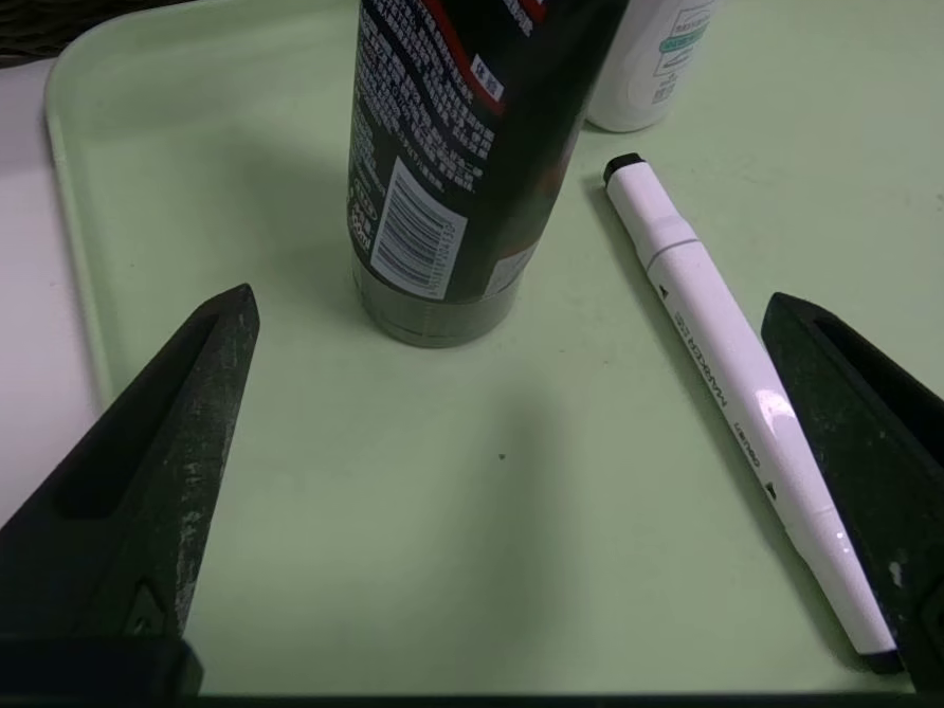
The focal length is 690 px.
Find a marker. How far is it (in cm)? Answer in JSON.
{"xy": [722, 341], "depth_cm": 18.1}
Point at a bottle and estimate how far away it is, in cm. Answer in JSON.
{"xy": [674, 2], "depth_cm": 18.8}
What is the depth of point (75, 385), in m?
0.18
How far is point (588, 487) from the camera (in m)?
0.18
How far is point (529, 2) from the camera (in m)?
0.09
